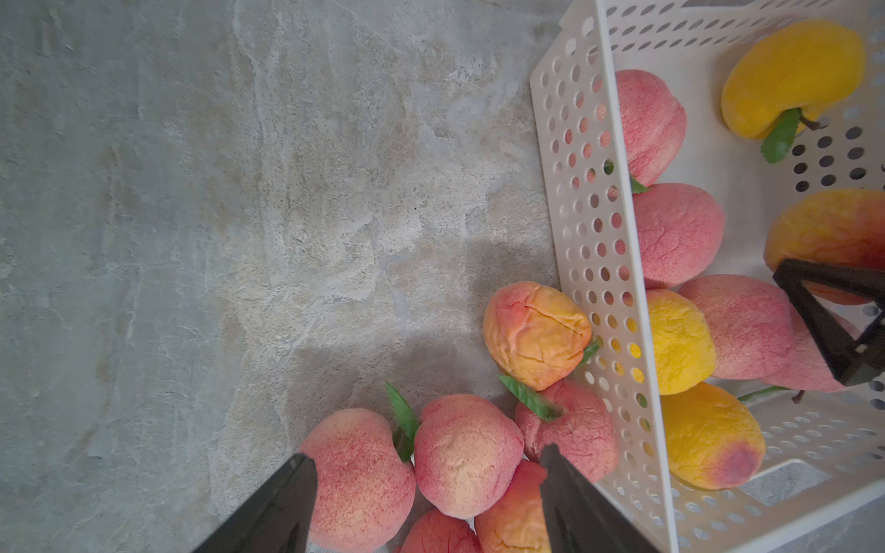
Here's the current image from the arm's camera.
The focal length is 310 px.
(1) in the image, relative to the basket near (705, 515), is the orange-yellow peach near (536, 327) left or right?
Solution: left
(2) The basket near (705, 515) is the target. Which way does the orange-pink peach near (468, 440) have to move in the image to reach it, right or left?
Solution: right
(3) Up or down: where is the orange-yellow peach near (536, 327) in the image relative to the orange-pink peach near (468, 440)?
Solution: up
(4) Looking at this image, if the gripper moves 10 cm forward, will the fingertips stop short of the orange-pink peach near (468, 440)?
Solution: No.
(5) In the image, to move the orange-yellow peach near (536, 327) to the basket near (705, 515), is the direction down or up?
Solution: down
